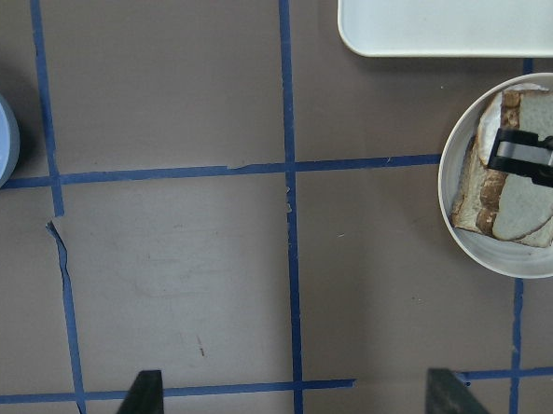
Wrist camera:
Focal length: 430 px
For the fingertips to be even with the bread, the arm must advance 25 centimeters.
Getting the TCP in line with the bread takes 21 centimeters to the right and 5 centimeters up.
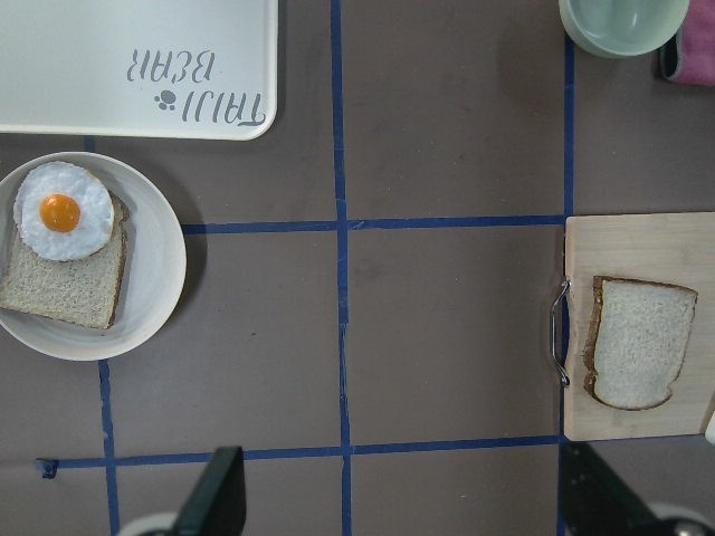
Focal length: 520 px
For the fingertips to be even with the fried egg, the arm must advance 33 centimeters.
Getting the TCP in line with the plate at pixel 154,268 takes 22 centimeters to the left and 2 centimeters up.
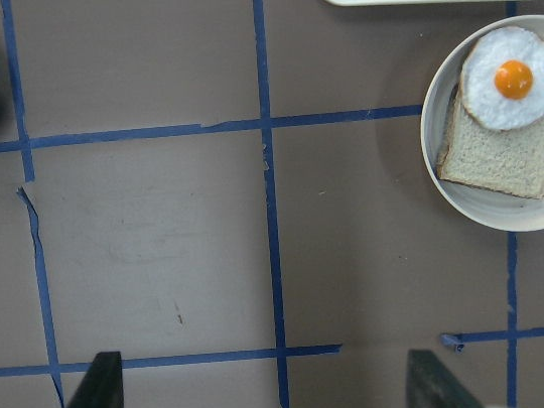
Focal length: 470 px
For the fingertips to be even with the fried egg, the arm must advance 28 centimeters.
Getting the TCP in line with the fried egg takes 24 centimeters to the right and 14 centimeters up.
